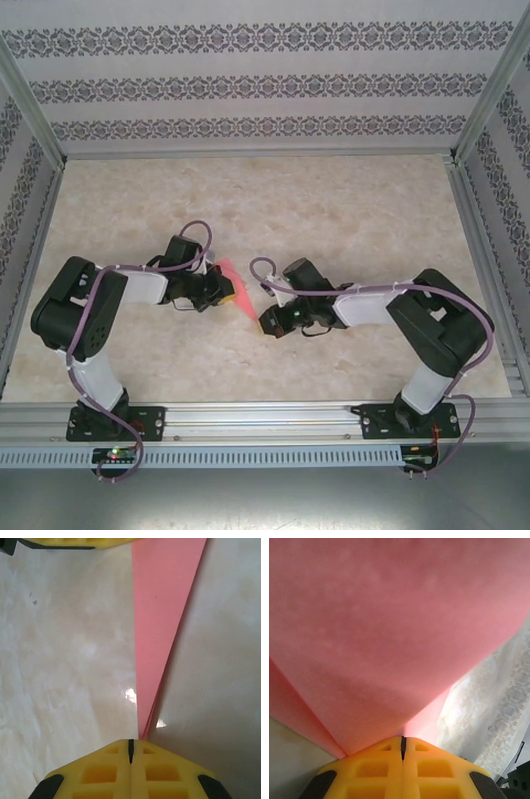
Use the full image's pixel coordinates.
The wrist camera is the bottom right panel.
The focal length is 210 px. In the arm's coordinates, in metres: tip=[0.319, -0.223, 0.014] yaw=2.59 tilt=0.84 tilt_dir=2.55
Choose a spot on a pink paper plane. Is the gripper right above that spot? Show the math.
Pink paper plane: at (383, 635)
Going straight down, the gripper lands at: (396, 743)
Offset right in the image ≈ -0.005 m
Offset up in the image ≈ 0.052 m
Image right, in the arm's axes = (cos(yaw), sin(yaw)) = (cos(2.59), sin(2.59)) = (-0.852, 0.524)
Image up, in the arm's axes = (-sin(yaw), cos(yaw)) = (-0.524, -0.852)
Move = offset right * image right + offset up * image up = -0.005 * (-0.852, 0.524) + 0.052 * (-0.524, -0.852) = (-0.023, -0.047) m
Target = tip + move = (0.319, -0.223) + (-0.023, -0.047) = (0.296, -0.270) m
Length of the move = sqrt((-0.023)^2 + (-0.047)^2) = 0.052 m
Lined up (within 0.02 m)? 0.052 >= 0.02, so no
